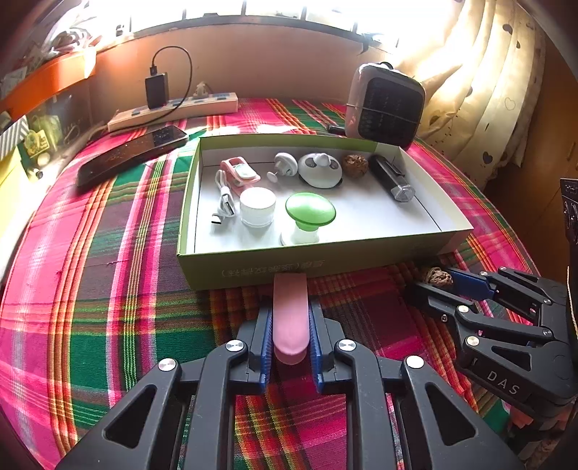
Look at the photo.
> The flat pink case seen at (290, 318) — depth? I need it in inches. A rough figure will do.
approximately 4 inches
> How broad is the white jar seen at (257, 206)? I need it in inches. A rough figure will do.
approximately 1 inch
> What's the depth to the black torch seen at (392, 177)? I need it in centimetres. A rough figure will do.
approximately 21 centimetres
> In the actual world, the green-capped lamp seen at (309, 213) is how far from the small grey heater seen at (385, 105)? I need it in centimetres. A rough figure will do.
approximately 24 centimetres
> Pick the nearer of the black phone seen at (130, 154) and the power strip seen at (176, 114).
the black phone
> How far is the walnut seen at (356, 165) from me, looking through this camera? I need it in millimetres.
approximately 216 millimetres
